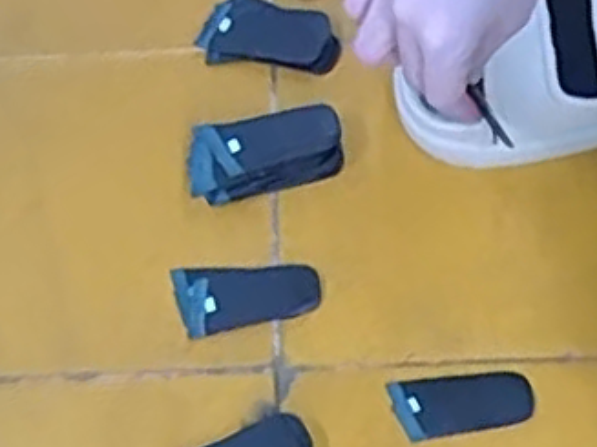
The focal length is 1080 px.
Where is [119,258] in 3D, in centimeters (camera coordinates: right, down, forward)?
(-10.2, 2.0, 61.5)

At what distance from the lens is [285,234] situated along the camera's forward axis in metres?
0.613

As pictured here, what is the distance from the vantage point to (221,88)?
647 mm

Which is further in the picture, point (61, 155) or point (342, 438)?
point (61, 155)

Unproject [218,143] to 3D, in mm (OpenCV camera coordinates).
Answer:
(-45, -46, 612)

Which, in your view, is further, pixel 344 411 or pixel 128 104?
pixel 128 104

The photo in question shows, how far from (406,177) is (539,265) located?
92 millimetres

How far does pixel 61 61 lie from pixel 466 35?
290 mm

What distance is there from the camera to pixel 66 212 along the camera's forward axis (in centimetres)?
62.5

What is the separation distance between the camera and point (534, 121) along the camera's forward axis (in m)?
0.583

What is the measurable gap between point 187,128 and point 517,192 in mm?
198

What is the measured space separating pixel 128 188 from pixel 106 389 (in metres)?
0.118

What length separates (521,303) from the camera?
593 millimetres

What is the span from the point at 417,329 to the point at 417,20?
0.186 metres

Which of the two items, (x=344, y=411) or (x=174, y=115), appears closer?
(x=344, y=411)

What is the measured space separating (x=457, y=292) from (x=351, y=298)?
5.9 centimetres

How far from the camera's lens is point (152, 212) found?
0.623 meters

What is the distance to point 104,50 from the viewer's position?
66.9cm

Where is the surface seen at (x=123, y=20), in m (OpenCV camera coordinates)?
(-0.108, -0.125, 0.668)

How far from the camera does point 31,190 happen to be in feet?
2.068

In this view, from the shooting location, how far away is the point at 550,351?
22.83 inches
